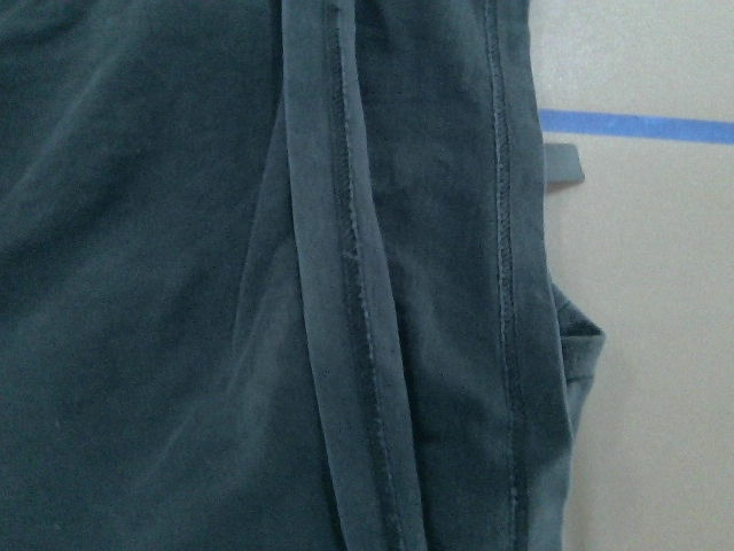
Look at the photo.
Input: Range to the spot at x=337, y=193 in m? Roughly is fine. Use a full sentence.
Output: From where the picture was taken, the spot at x=337, y=193 is about 0.20 metres away.
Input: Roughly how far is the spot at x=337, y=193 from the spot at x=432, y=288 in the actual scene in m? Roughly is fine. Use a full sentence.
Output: A string stretched from the spot at x=337, y=193 to the spot at x=432, y=288 would measure 0.05 metres.
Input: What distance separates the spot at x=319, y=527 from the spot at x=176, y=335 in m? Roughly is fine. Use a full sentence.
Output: The vector from the spot at x=319, y=527 to the spot at x=176, y=335 has a length of 0.09 metres.
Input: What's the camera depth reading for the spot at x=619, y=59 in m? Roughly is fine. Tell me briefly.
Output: The depth of the spot at x=619, y=59 is 0.23 metres.
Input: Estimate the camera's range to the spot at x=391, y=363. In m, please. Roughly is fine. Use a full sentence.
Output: Looking through the camera, the spot at x=391, y=363 is about 0.19 metres away.
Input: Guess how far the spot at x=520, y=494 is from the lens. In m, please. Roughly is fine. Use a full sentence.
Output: Seen from the camera, the spot at x=520, y=494 lies at a depth of 0.18 metres.
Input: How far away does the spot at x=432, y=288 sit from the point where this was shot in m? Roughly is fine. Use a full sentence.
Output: From the look of it, the spot at x=432, y=288 is 0.20 metres from the camera.
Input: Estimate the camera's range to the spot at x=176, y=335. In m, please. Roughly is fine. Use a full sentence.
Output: The spot at x=176, y=335 has a depth from the camera of 0.20 metres.
